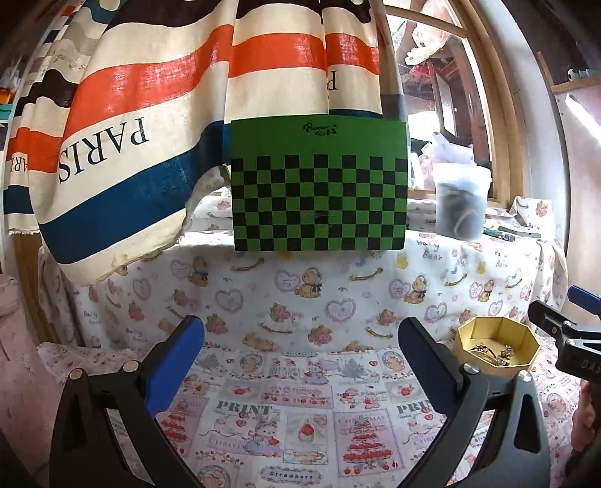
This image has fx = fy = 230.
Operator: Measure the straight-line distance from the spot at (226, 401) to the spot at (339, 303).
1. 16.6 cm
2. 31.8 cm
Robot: 1
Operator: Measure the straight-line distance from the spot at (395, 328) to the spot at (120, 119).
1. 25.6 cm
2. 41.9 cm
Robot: 2
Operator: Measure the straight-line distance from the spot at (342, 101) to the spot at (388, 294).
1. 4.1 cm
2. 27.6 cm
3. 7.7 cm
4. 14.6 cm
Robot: 2
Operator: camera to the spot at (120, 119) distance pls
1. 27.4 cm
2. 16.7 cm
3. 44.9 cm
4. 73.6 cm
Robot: 2
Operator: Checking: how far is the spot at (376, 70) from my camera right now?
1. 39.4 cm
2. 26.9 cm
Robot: 2
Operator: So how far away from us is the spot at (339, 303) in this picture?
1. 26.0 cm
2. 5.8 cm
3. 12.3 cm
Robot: 1
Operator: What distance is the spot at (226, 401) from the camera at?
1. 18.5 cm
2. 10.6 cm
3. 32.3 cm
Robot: 1
